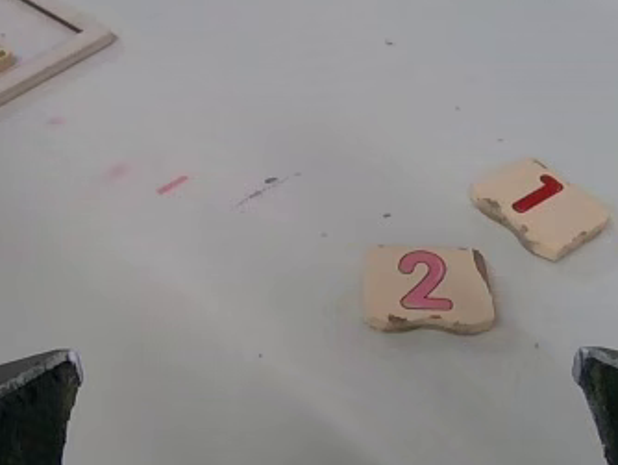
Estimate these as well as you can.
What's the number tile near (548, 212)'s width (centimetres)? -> About 3.5 centimetres.
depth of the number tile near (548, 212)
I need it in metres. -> About 0.221 metres.
